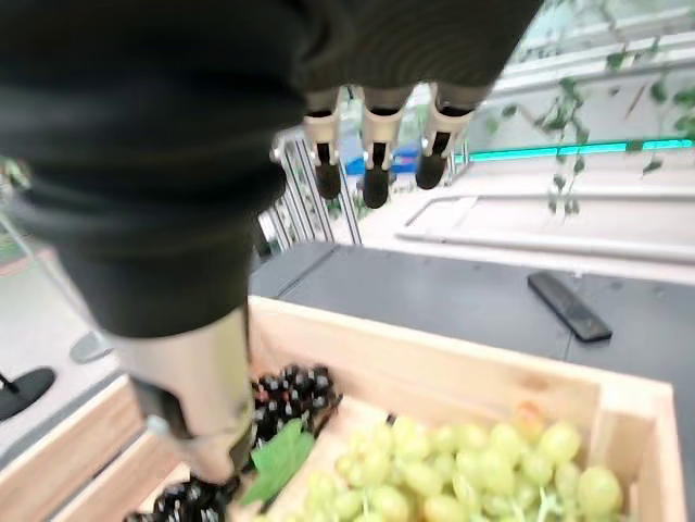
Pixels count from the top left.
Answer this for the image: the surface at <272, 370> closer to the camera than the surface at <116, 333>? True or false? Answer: False
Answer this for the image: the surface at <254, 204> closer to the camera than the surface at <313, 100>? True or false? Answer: True
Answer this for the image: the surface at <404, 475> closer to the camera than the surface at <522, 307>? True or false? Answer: True
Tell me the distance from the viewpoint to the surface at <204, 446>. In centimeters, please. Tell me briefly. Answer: Its depth is about 8.2 centimeters.
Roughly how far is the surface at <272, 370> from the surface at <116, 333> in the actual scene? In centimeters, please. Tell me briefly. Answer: approx 43.7 centimeters
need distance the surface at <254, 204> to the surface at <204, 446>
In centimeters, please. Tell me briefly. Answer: They're about 6.0 centimeters apart.
